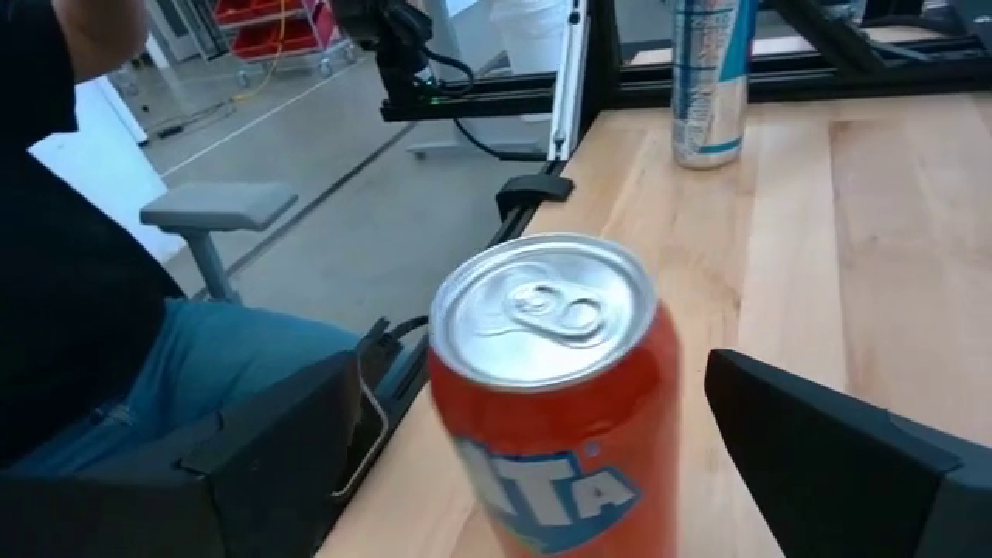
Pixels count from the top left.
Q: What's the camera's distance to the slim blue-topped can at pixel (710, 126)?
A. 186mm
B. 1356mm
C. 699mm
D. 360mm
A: D
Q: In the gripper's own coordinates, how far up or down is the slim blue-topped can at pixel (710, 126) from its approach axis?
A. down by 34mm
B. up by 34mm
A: B
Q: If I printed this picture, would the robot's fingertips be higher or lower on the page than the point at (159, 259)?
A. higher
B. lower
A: B
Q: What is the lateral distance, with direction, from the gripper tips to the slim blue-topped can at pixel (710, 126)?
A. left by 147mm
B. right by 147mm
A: B
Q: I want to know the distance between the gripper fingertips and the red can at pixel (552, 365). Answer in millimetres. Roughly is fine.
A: 4mm.
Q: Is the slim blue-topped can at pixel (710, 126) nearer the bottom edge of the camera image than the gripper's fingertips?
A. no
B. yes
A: A
